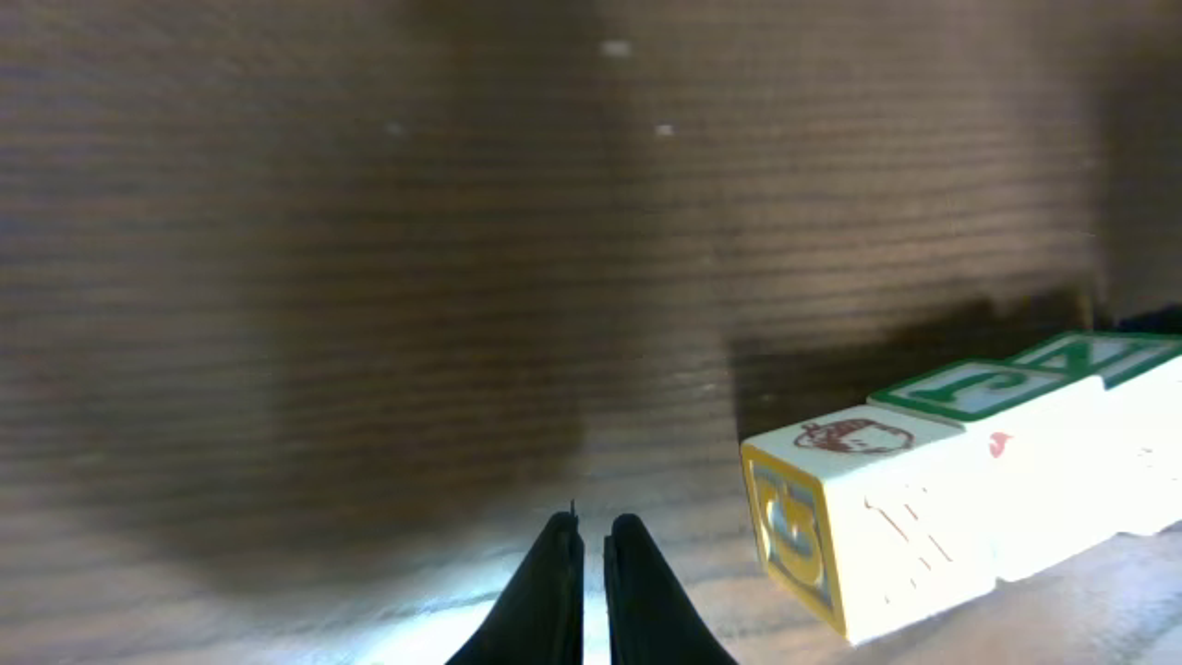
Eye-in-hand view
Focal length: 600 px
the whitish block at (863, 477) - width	4 centimeters
